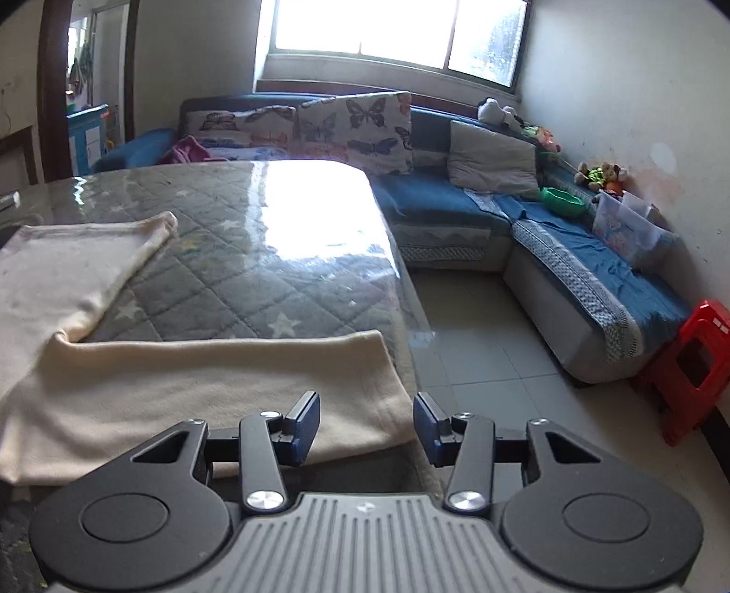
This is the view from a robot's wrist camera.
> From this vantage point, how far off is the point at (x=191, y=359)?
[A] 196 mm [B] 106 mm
A
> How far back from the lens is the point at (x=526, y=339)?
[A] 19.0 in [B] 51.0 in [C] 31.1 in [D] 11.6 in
B
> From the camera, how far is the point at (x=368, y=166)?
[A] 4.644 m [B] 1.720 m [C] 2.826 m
B
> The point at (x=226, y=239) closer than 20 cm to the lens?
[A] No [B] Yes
A
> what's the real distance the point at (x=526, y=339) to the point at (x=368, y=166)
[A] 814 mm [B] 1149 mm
B
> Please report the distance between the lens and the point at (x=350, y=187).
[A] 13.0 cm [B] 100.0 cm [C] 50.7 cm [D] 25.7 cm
C
